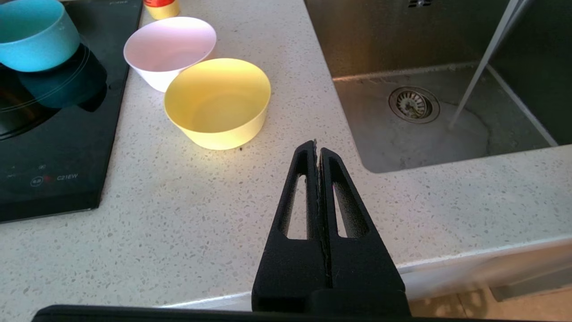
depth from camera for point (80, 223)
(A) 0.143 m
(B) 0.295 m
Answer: (B) 0.295 m
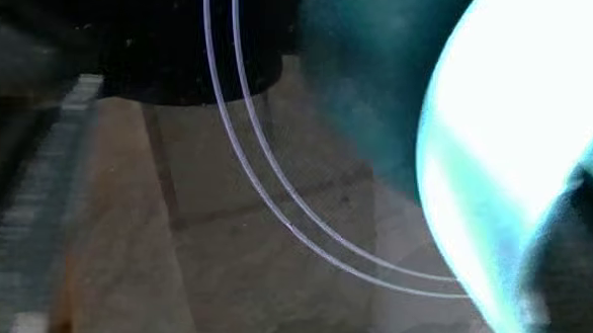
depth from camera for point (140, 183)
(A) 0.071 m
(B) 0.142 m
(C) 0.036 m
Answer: (B) 0.142 m
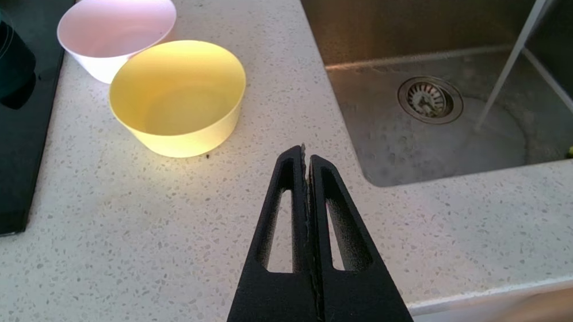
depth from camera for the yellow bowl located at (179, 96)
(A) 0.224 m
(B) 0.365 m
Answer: (B) 0.365 m
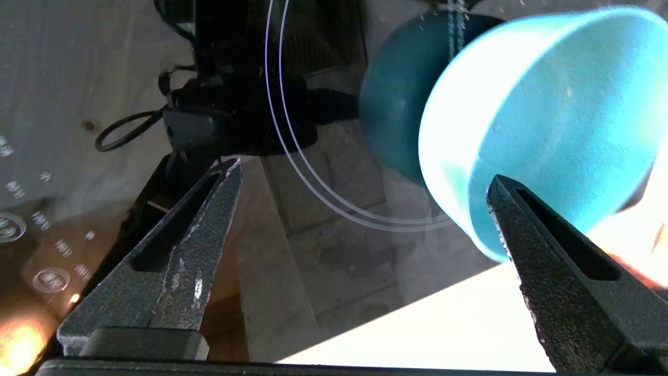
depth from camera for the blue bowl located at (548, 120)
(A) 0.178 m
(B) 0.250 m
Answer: (A) 0.178 m
